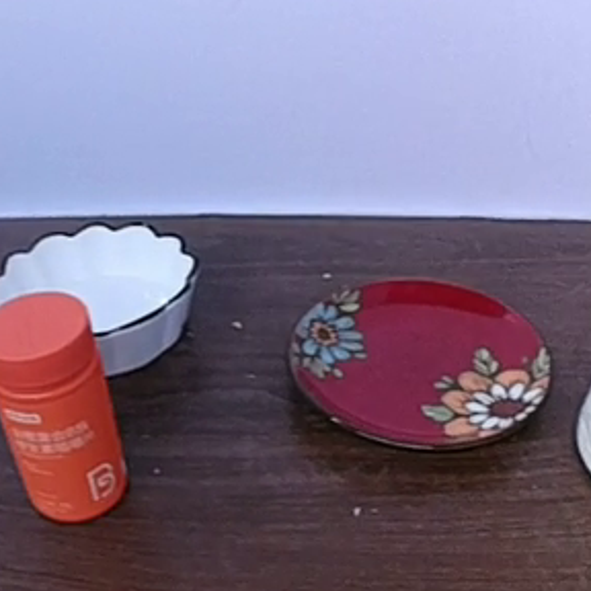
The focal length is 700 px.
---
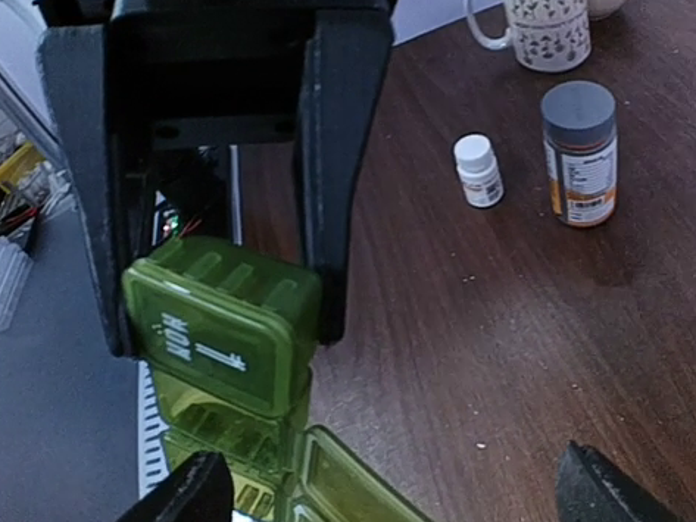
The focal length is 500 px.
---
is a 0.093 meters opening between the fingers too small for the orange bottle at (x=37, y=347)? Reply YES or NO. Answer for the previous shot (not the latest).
NO.
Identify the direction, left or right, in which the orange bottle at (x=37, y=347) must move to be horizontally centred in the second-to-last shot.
right
